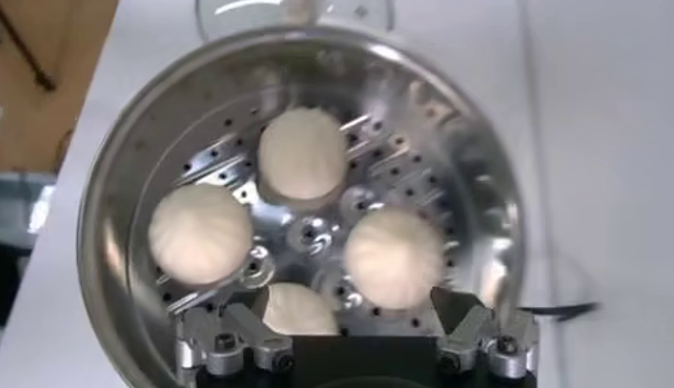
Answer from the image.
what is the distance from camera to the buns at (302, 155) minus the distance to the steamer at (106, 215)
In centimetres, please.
approximately 4.5 centimeters
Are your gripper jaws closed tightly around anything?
No, the jaws are spread apart and don't appear to be gripping anything.
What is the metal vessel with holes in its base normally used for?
It is normally used for steaming food.
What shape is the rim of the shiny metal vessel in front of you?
The rim is circular.
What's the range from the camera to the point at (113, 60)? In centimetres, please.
approximately 57.6 centimeters
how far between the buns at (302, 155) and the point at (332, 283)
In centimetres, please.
approximately 10.3 centimeters
